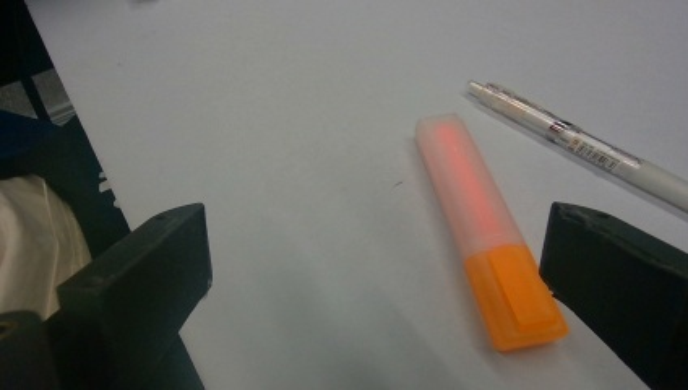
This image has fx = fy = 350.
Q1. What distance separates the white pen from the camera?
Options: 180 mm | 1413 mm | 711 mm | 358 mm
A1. 180 mm

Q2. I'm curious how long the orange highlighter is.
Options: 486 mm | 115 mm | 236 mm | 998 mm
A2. 115 mm

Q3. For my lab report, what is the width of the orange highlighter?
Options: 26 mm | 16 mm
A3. 26 mm

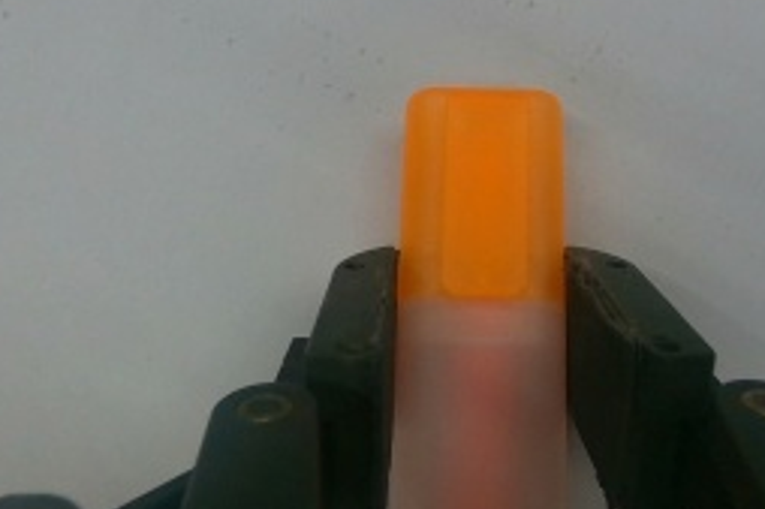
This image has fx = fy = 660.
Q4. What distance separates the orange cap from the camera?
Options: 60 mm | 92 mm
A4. 92 mm

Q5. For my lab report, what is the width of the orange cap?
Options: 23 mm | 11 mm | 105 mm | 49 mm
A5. 23 mm

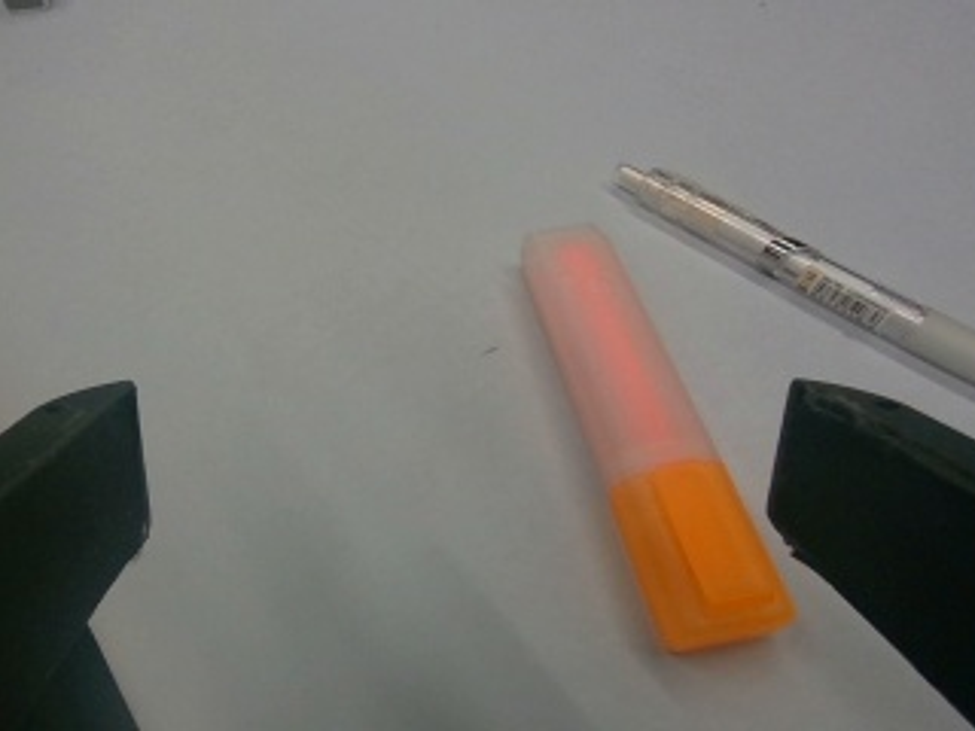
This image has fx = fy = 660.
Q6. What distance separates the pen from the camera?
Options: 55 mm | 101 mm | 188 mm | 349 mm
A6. 188 mm

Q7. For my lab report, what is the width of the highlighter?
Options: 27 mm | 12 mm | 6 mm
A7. 27 mm

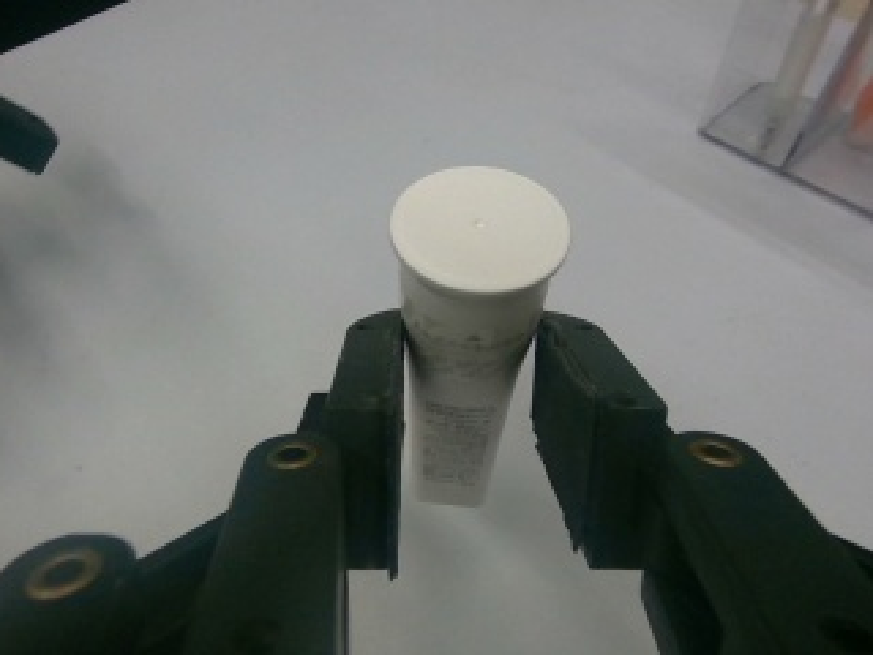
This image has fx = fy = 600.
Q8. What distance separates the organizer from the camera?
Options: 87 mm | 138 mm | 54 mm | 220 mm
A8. 220 mm

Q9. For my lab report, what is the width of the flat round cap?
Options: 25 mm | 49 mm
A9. 25 mm

